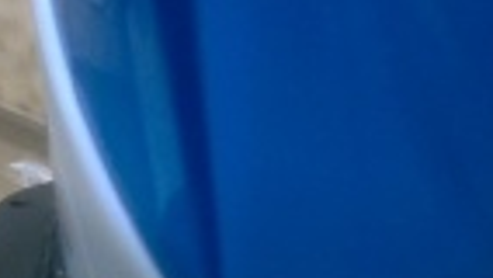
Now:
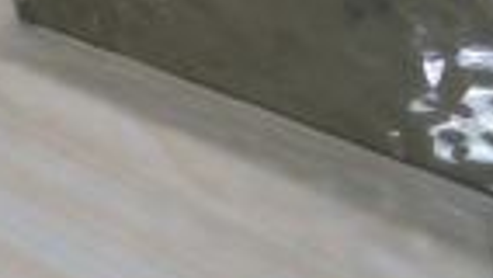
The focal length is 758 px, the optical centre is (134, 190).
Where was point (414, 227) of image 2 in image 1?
out of view
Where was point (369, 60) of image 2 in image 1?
out of view
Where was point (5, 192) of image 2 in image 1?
out of view
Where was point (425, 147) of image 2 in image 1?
out of view
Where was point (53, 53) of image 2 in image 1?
out of view
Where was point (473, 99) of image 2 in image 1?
out of view
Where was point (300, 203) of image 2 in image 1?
out of view
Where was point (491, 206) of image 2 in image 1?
out of view
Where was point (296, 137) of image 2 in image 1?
out of view
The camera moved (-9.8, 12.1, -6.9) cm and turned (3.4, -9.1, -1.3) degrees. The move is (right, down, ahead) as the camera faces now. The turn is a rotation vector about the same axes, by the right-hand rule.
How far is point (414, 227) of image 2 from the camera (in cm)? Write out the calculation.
Same point in image 1: out of view, so can't triangulate
Estimated depth ~ 22.2 cm
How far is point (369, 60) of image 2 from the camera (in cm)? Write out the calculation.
Same point in image 1: out of view, so can't triangulate
Estimated depth ~ 21.9 cm
